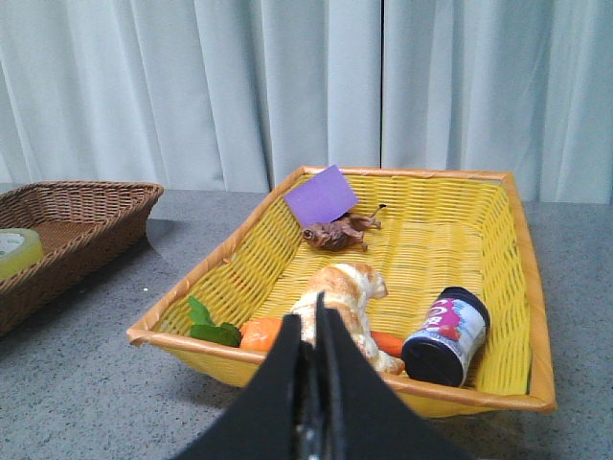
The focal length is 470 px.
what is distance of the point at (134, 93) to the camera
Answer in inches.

about 32 inches

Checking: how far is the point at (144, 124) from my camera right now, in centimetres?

about 84 centimetres

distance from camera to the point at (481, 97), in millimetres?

about 682 millimetres

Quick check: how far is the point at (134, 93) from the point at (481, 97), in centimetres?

about 56 centimetres

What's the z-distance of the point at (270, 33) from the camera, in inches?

about 28 inches

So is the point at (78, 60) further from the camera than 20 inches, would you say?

yep

